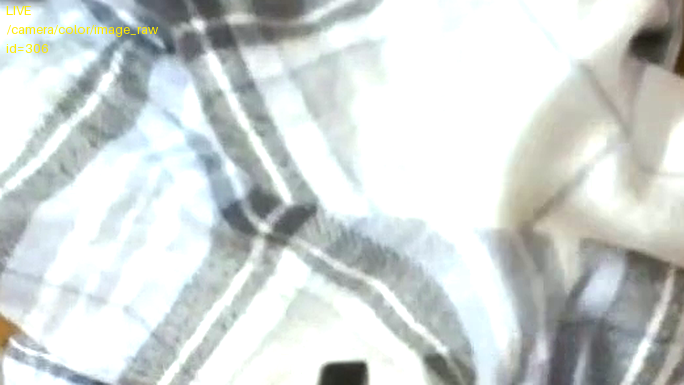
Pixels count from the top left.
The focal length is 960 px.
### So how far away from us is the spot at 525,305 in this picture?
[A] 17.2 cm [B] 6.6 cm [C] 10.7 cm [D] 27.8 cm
[A]

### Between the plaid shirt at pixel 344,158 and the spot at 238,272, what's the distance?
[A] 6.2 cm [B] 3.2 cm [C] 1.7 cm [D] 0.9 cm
[B]

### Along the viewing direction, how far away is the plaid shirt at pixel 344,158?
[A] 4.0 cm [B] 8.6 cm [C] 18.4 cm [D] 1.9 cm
[C]

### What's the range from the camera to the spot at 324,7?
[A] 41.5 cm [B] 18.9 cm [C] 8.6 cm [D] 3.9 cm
[B]

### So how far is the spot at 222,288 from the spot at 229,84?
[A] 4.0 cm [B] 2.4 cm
[A]

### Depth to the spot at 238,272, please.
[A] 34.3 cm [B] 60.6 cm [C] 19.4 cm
[C]

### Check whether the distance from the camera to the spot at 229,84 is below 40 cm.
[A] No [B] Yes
[B]

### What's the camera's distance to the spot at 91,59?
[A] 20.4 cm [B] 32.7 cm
[A]

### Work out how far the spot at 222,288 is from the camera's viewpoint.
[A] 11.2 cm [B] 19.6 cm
[B]

